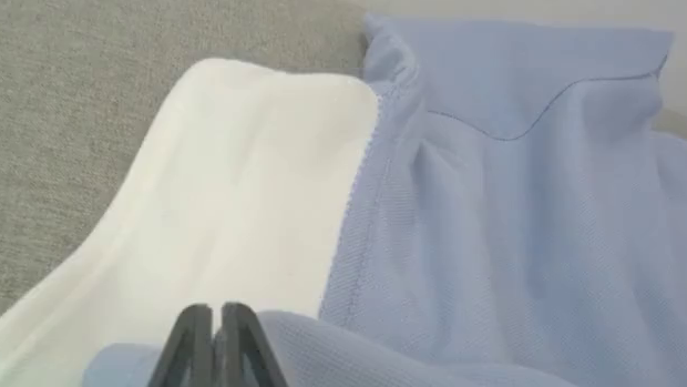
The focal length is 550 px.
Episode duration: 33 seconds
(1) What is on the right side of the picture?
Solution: Light blue fabric
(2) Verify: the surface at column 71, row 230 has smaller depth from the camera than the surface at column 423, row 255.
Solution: yes
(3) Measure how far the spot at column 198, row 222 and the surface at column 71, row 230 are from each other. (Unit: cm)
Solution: Somewhere around 3.8 cm.
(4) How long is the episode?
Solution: The episode lasts 33 seconds.
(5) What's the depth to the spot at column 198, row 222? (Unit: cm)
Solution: About 16.5 cm.
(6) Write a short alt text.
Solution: A gripper reaches toward rumpled blue and white cloth on a grey textured surface.
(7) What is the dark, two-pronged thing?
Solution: Gripper fingers
